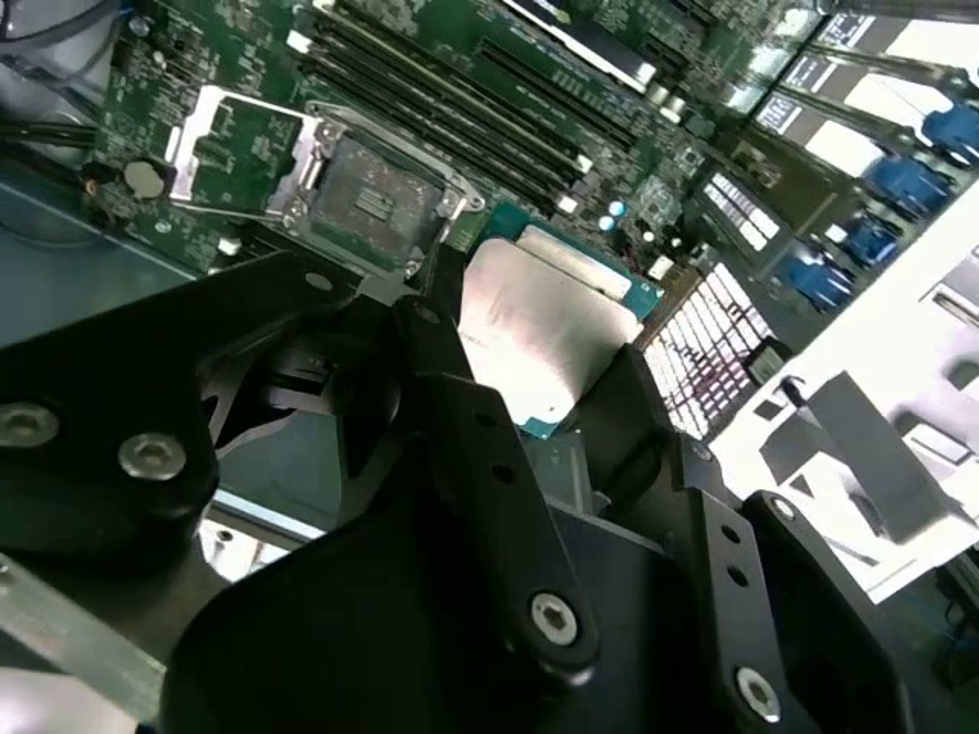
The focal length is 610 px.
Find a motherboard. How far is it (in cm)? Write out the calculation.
Location: (361, 133)
Edge pixels: (98, 139), (710, 139)
Apparent size = 710 − 98 = 612 px
True size ≈ 32.0 cm
Distance = focal length × true size / apparent size = 610 × 32.0 / 612 = 31.9 cm
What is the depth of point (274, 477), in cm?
26.5
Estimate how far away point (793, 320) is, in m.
0.226
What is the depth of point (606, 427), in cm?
14.8
